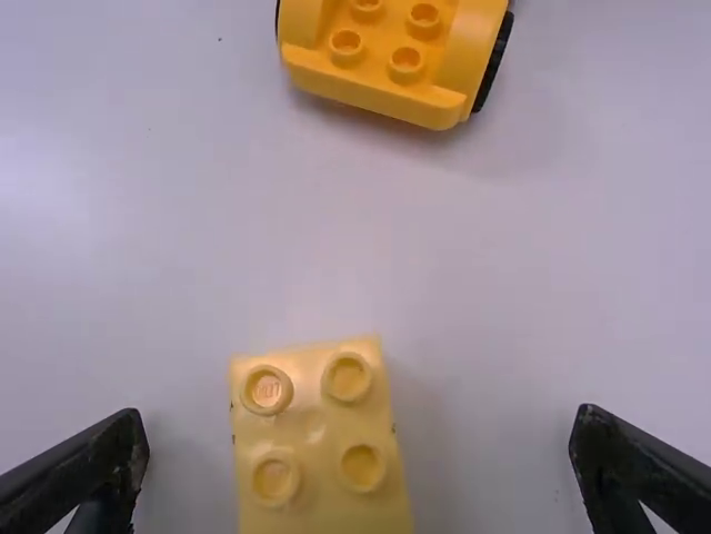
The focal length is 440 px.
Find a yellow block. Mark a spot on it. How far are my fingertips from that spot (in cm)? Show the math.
Where the fingertips would meet: at (360, 432), depth ≈ 9.5 cm
Yellow block: at (319, 464), depth ≈ 8.2 cm
Forward = object depth - fingertip depth = 8.2 - 9.5 = -1.3 cm
Right of the fingertips ≈ -0.8 cm
Down from the fingertips ≈ 0.1 cm
Total distance = √(forward² + right² + down²) = √((-1.3)² + (-0.8)² + 0.1²) = 1.5 cm
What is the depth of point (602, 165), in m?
0.127
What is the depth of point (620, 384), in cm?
10.7
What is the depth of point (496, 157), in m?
0.128
